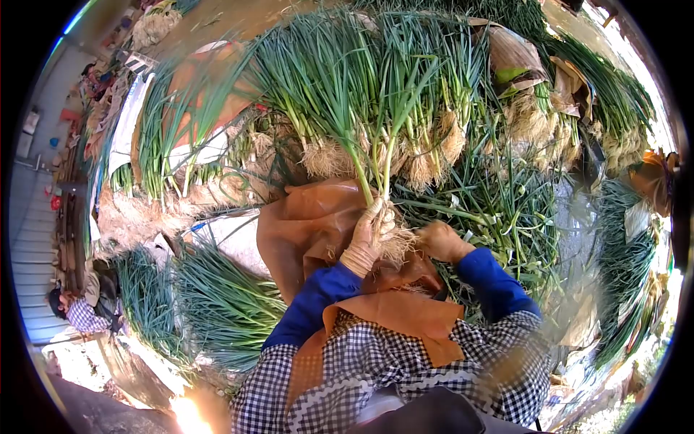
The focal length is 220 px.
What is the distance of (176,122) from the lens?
52.4 centimetres

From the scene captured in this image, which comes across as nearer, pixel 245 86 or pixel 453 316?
pixel 453 316

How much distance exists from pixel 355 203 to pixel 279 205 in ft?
0.750

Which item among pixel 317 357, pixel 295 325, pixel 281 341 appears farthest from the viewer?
pixel 295 325

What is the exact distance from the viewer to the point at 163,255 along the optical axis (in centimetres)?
102.3

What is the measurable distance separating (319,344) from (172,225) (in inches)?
28.23

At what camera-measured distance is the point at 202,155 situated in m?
0.625

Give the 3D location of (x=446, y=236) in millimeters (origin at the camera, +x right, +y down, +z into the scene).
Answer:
(215, 36, 461)

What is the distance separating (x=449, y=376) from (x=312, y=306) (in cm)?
28.1

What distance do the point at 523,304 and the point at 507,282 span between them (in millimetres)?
63

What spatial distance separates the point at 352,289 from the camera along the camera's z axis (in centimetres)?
41.4

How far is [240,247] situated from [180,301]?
649 mm

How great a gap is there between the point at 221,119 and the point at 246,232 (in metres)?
0.490

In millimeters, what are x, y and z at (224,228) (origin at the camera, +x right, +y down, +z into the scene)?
(-575, 41, 906)

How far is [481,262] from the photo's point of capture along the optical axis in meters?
0.412

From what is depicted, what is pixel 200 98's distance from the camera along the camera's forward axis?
55.1 cm

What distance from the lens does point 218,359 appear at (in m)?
0.908

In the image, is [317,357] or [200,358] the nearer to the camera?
[317,357]

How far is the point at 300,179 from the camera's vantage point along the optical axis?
695 mm

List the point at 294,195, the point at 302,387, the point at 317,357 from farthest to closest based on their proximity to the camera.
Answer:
the point at 294,195 > the point at 317,357 > the point at 302,387

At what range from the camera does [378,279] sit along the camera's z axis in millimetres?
464

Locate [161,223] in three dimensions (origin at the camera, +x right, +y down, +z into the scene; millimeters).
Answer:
(-688, 12, 595)

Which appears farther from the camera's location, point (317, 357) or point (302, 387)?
point (317, 357)
